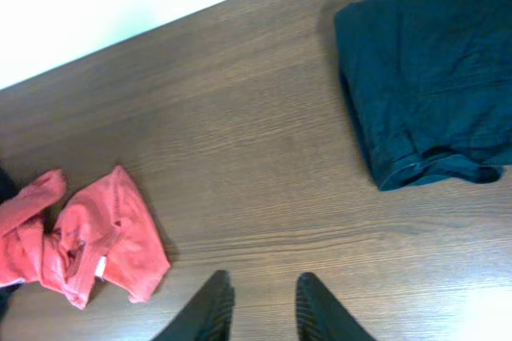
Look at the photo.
In the eye-in-hand camera, the up/down gap between the gripper's aim and the black garment at pixel (456,66) is three centimetres up.
To line up with the black garment at pixel (456,66), the gripper must shift right.
The remaining forward travel before the fingers are even with the black garment at pixel (456,66) is thirty-one centimetres.
